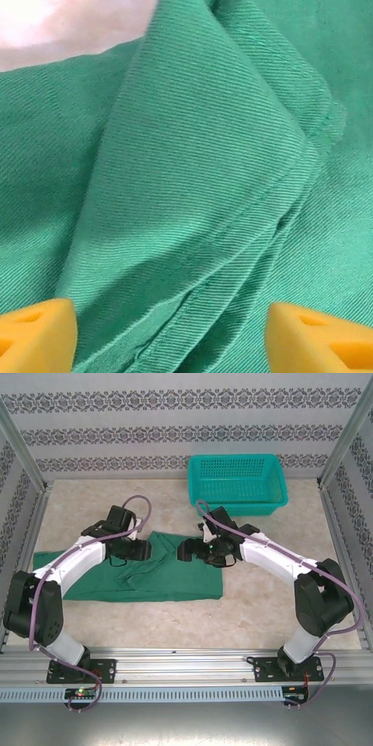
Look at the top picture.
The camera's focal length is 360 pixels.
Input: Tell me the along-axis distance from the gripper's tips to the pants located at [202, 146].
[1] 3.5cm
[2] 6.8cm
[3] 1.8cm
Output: 2
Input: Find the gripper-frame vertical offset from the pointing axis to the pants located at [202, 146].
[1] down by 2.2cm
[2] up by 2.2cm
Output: 2
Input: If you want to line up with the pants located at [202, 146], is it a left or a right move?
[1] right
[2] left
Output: 1
